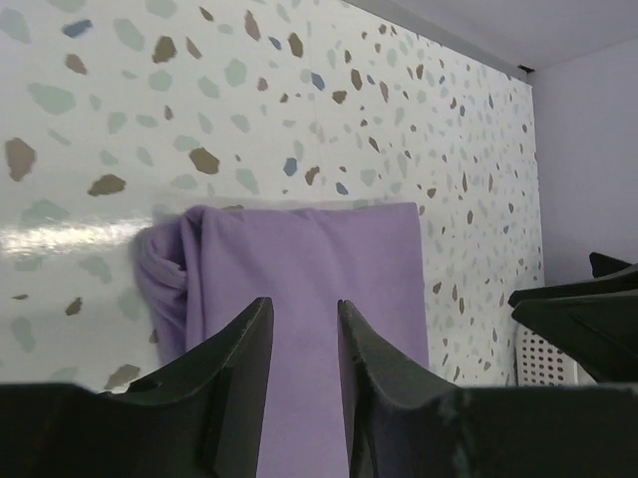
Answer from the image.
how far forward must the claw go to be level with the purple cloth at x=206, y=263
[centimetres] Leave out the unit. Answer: 5.7
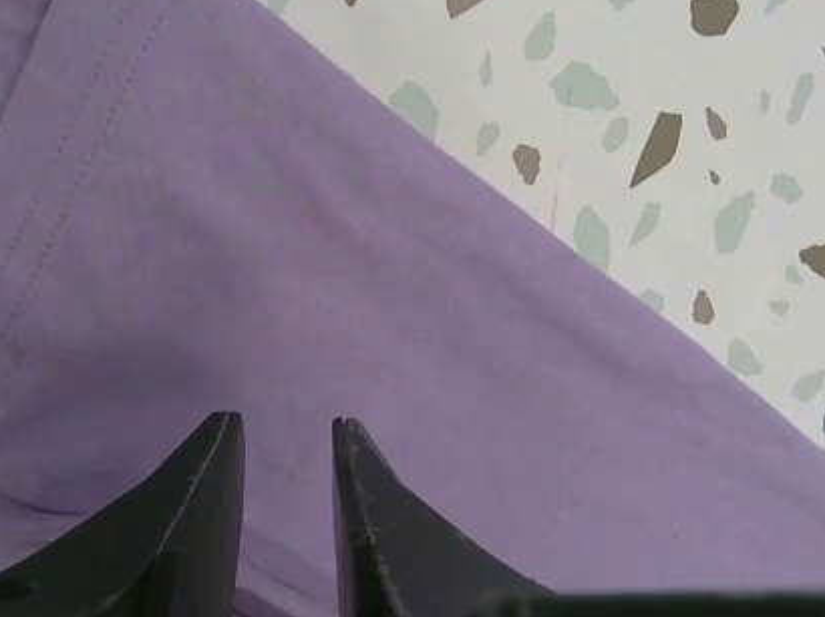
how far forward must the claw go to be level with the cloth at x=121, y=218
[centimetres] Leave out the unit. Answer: 4.9
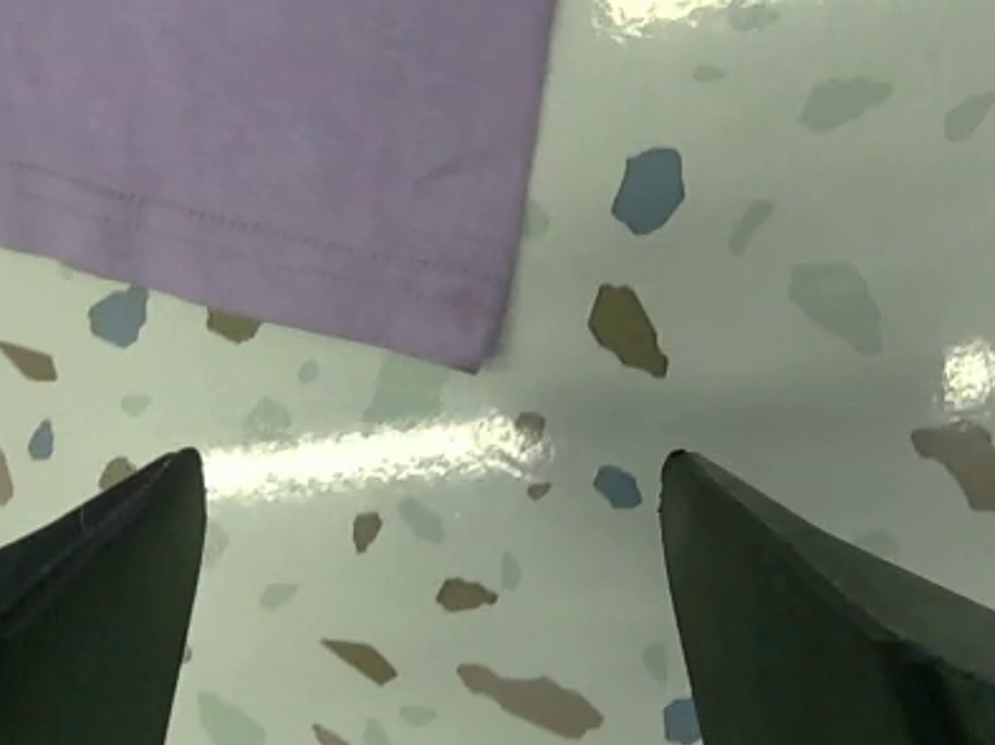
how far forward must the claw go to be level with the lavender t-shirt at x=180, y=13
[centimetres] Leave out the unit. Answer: 10.1
